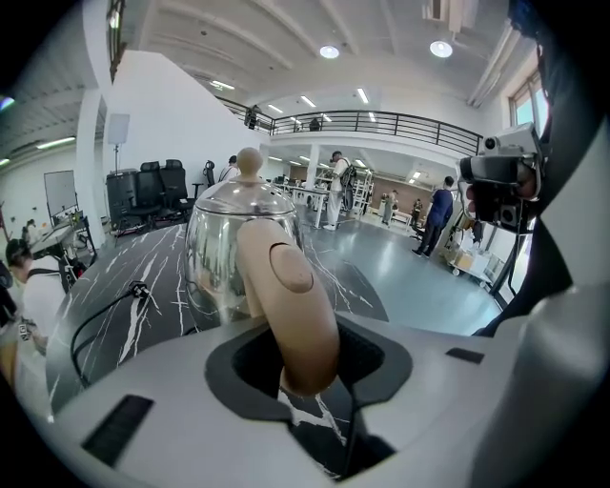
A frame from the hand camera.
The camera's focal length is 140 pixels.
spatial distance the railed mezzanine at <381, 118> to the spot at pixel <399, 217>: 3.66 m
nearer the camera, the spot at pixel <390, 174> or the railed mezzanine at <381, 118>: The railed mezzanine at <381, 118>
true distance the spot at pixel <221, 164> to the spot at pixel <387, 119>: 4.96 m
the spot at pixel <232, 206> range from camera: 0.11 m
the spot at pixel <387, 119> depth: 3.22 m
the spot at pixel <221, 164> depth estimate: 3.07 m
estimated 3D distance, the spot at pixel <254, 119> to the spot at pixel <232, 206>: 6.67 m
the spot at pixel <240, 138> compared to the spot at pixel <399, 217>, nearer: The spot at pixel <240, 138>
